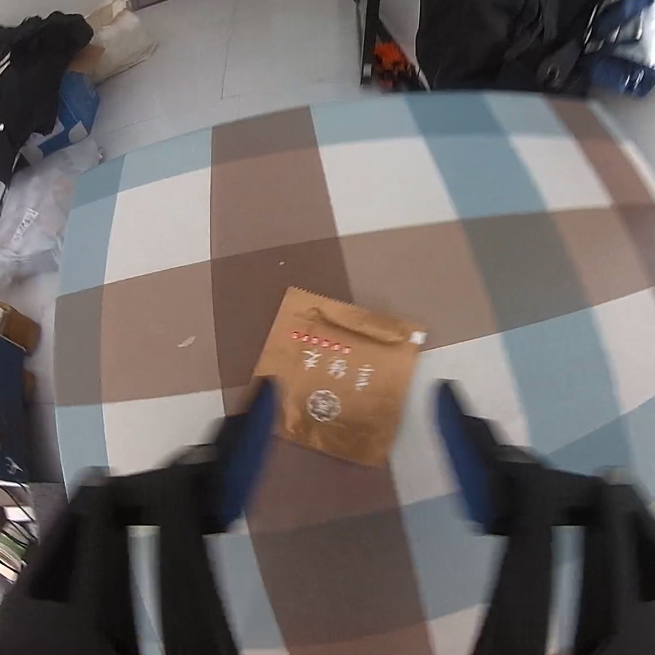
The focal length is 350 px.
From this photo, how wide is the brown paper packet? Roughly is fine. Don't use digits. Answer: Six centimetres.
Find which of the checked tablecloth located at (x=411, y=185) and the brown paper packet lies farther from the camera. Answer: The checked tablecloth.
